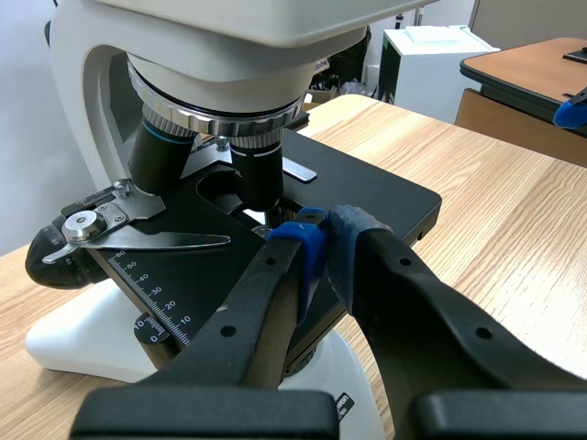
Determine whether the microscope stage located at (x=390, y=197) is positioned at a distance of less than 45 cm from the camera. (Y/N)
Y

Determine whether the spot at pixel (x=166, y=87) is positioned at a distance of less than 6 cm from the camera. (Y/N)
N

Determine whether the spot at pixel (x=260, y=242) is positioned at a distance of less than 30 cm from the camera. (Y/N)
Y

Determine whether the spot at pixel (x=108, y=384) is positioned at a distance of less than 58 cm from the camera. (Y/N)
Y

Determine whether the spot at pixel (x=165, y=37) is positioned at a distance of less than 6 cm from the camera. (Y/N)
N

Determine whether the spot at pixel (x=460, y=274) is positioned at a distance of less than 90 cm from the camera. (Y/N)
Y

